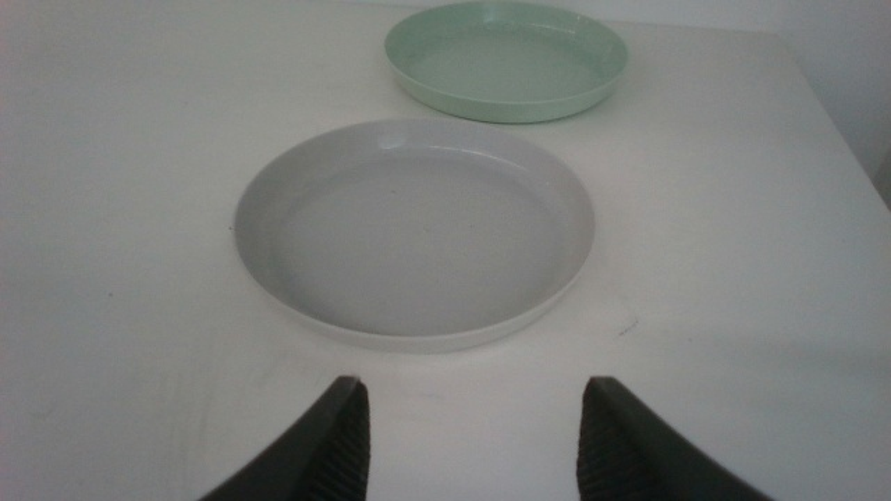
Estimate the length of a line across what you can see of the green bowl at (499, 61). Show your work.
Physical span ~ 17.9 cm
Edges: (390, 62), (625, 62)
Span in the image = 625 - 390 = 235 px
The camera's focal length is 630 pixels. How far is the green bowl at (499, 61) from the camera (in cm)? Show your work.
Depth = focal length * physical span / span in the image = 630 * 17.9 / 235 = 48.0 cm
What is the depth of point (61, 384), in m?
0.267
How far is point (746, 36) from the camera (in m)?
0.552
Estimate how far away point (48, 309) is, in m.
0.298
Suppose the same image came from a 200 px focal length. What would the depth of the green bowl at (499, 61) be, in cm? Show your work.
Depth = focal length * physical span / span in the image = 200 * 17.9 / 235 = 15.2 cm
